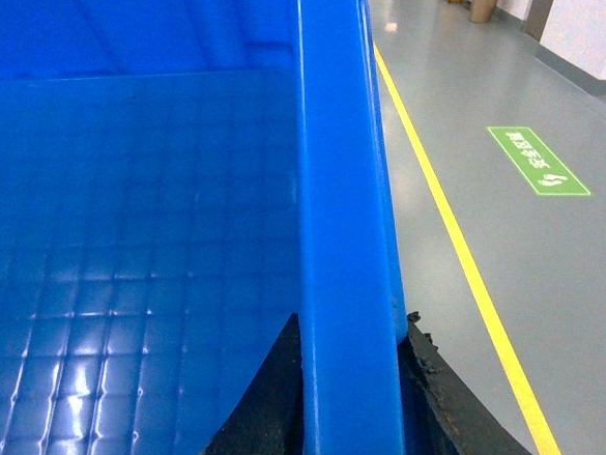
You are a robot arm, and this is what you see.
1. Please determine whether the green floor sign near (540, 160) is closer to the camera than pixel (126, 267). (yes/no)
No.
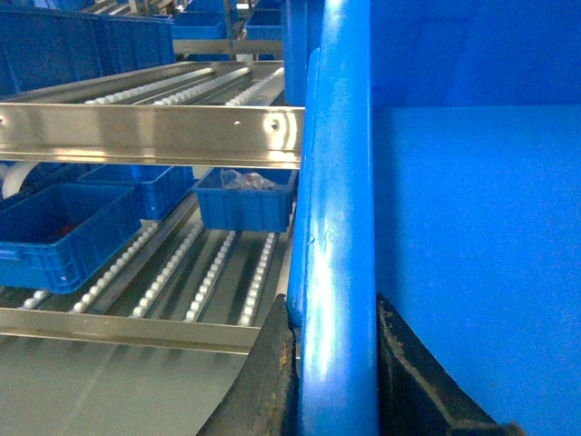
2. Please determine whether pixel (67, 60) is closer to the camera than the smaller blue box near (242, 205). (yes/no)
Yes.
